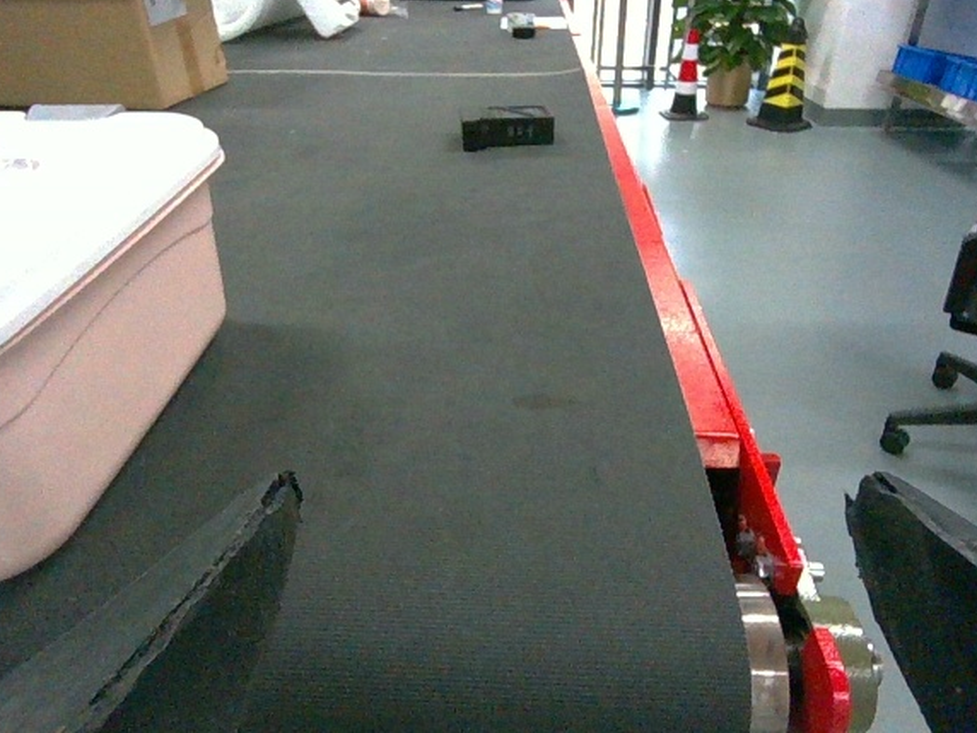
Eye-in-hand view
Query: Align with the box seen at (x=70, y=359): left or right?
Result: left
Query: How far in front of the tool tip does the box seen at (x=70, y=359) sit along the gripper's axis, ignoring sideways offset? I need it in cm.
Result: 20.4 cm
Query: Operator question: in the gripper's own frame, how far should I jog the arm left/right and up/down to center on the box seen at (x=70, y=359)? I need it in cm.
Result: left: 22.8 cm; down: 10.7 cm
